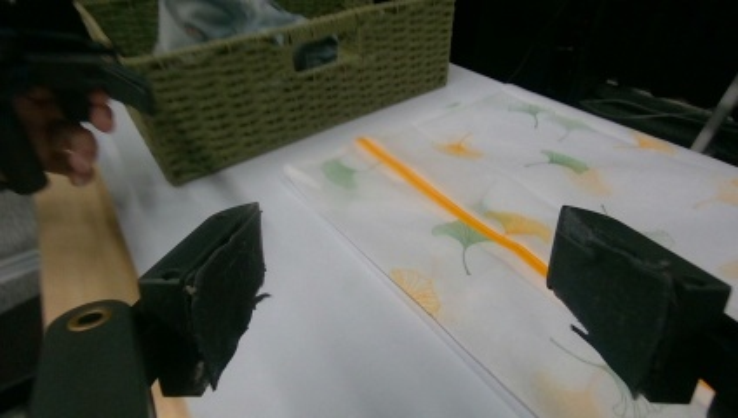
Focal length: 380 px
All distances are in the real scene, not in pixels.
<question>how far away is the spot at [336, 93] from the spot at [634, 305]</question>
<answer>From the spot at [634, 305] to the spot at [336, 93] it is 393 mm.</answer>
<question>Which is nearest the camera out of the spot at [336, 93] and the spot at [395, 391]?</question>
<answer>From the camera's viewpoint, the closer of the spot at [336, 93] and the spot at [395, 391] is the spot at [395, 391].</answer>
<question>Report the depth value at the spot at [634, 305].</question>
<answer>The depth of the spot at [634, 305] is 69 mm.</answer>
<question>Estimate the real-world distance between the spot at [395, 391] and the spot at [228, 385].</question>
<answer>A string stretched from the spot at [395, 391] to the spot at [228, 385] would measure 97 mm.</answer>
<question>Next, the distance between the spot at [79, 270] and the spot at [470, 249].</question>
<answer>Measured point to point, the spot at [79, 270] and the spot at [470, 249] are 316 mm apart.</answer>
